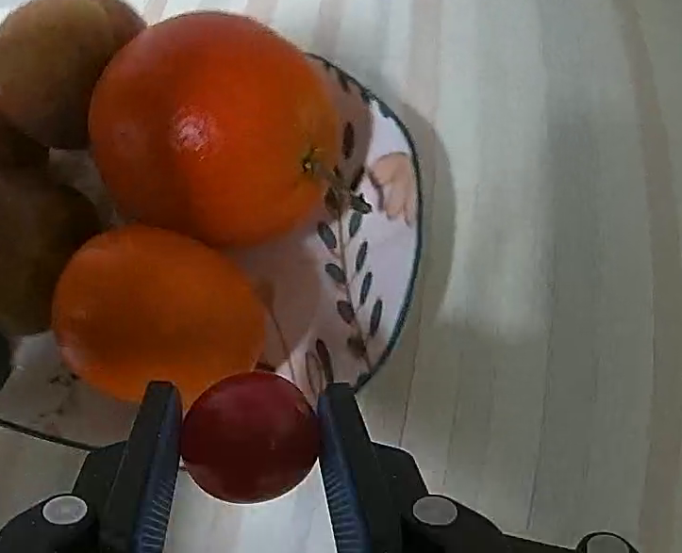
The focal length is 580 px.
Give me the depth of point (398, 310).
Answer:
15.3 cm
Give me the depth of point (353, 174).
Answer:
17.9 cm
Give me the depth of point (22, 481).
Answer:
18.1 cm
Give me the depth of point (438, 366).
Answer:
17.2 cm
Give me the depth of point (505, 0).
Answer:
21.7 cm
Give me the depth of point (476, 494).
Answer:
15.6 cm
